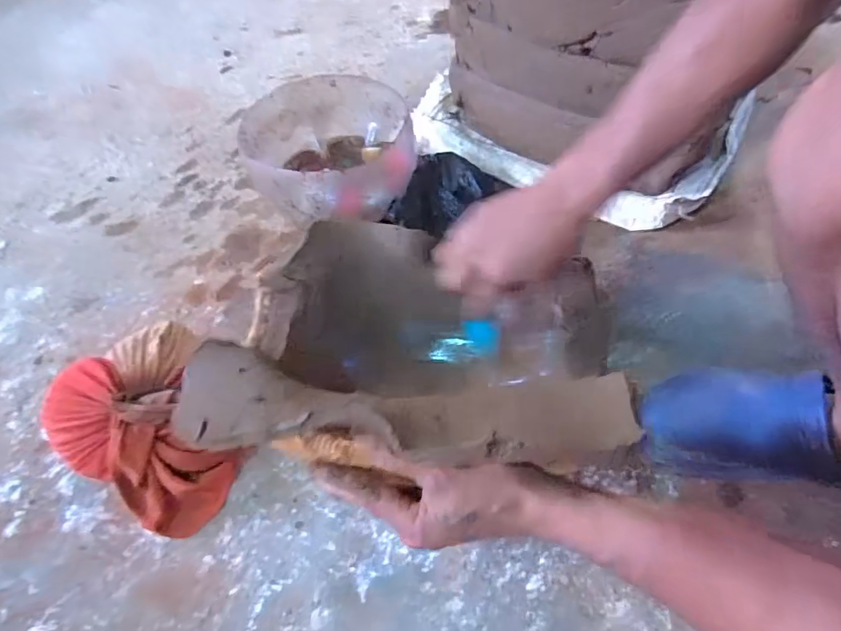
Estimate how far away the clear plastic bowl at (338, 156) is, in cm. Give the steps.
Opposite edges: (237, 147), (415, 147)
Real size ≈ 27.2 cm
Size in the image = 415 - 237 = 178 px
Focal length ≈ 480 px
Depth = focal length · real size / size in the image = 480 · 27.2 / 178 = 73.3 cm
